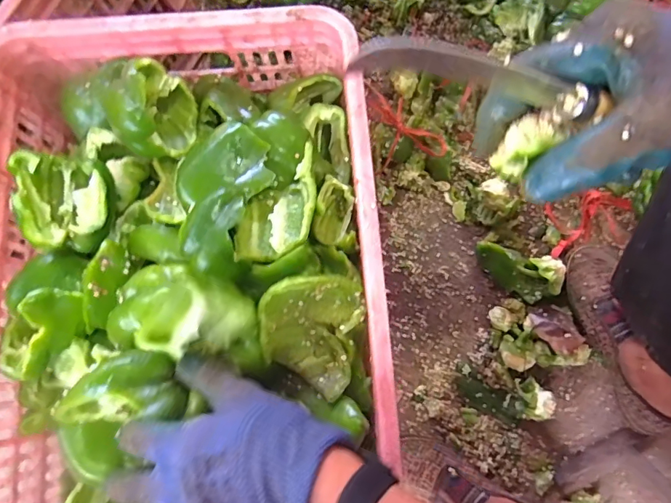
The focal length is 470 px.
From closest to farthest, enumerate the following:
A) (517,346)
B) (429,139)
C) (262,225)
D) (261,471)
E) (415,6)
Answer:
(261,471)
(262,225)
(517,346)
(429,139)
(415,6)

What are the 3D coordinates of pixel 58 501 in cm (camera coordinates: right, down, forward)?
(-27.3, 24.9, 48.7)

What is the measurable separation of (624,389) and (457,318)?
22.8 cm

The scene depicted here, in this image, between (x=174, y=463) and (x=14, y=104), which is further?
(x=14, y=104)

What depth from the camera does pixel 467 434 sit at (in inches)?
24.58

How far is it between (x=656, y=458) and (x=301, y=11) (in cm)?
71.0

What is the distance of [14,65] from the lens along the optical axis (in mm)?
483

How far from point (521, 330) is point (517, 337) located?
0.02m

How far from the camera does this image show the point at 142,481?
1.079 ft

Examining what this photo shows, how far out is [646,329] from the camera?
1.689ft

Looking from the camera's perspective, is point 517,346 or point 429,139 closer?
point 517,346

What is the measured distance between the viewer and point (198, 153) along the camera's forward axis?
43.4 centimetres

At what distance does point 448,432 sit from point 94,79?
23.21 inches

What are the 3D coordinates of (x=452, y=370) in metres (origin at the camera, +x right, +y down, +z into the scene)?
(0.165, 0.167, 0.649)

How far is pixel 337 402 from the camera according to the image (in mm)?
392

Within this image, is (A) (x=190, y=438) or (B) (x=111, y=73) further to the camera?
(B) (x=111, y=73)

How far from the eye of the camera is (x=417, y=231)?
696mm

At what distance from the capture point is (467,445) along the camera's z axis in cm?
61.8

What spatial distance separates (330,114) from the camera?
477mm

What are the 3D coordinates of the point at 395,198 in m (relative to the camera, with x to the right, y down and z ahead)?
(0.092, -0.080, 0.711)

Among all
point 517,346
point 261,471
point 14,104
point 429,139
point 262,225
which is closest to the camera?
point 261,471

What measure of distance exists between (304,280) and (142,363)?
139mm

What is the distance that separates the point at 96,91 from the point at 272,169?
0.650ft
